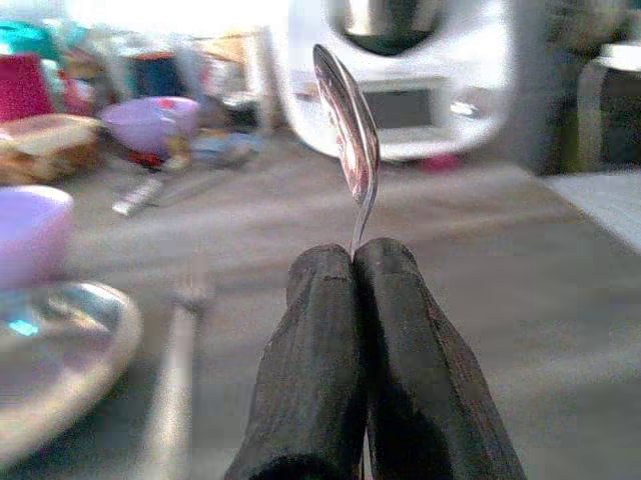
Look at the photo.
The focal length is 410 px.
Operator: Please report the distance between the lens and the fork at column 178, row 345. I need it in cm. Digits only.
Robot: 24.5
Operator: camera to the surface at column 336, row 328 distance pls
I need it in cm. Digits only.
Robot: 6.3
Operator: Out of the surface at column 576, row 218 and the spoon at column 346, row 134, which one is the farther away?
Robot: surface at column 576, row 218
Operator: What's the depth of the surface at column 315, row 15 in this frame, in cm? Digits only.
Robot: 52.8
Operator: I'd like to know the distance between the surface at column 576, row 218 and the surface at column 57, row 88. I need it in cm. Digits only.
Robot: 76.5
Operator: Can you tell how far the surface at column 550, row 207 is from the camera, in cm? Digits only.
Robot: 37.2
